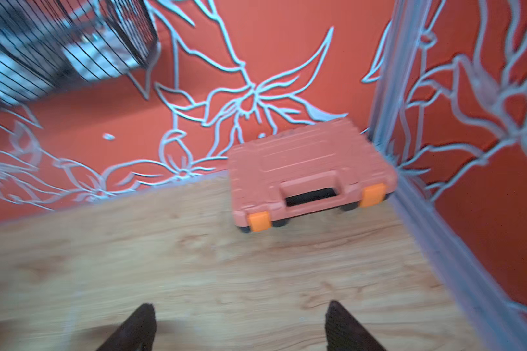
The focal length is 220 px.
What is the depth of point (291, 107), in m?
0.481
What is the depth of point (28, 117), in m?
0.441
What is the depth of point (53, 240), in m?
0.493
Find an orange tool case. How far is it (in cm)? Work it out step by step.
Pixel: (306, 172)
Opposite edges: (230, 190), (382, 156)
Span in the image = √((382 - 230)² + (190 - 156)²) = 156 px
Real span ≈ 26.4 cm
Distance from the camera = focal length · real span / span in the image = 220 · 26.4 / 156 = 37.2 cm
